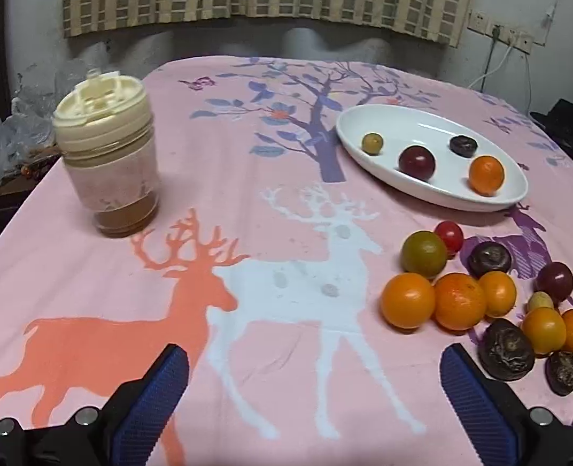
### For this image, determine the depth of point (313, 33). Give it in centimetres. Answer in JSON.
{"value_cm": 101.8}

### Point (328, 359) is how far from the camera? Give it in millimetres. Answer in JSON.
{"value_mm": 191}

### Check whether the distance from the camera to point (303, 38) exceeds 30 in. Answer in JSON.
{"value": true}

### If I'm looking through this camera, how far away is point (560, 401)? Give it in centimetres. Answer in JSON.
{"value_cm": 15.6}

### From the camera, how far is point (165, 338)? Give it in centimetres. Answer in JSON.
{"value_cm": 19.3}

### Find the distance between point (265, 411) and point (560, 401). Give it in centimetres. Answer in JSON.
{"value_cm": 21.7}

